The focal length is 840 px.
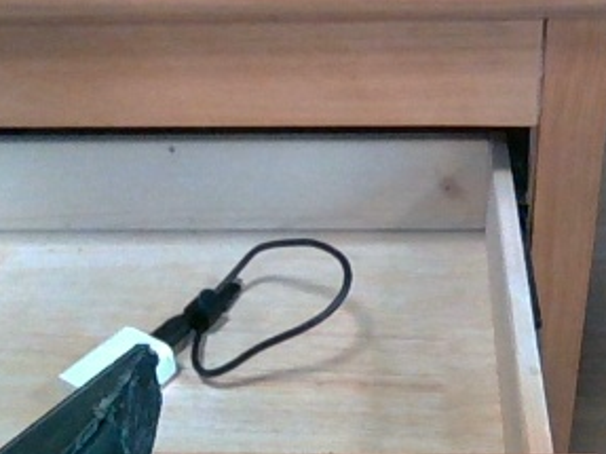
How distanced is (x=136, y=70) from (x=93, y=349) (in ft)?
0.50

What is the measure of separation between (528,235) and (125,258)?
24.8 centimetres

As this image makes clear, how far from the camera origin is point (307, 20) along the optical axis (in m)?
0.41

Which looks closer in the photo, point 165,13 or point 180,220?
point 165,13

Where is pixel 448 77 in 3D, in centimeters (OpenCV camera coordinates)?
(7.4, -7.6, 41.8)

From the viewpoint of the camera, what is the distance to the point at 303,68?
425 millimetres

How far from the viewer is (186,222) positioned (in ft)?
1.80

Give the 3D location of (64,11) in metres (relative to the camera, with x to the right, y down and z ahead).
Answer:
(-0.113, -0.104, 0.416)

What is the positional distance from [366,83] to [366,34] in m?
0.03

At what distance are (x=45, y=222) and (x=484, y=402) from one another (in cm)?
30.8

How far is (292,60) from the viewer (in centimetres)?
42.4

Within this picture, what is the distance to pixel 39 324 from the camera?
502mm

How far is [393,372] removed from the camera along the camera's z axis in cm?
43.6

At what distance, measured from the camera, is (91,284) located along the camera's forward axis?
0.52 m

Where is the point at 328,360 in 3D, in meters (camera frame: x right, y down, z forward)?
(0.014, 0.069, 0.449)

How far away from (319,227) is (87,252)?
0.477ft

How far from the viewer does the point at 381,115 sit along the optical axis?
0.44 metres

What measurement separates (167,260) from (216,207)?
43 millimetres

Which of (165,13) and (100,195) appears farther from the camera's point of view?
(100,195)

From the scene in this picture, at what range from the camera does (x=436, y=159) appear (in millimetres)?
496
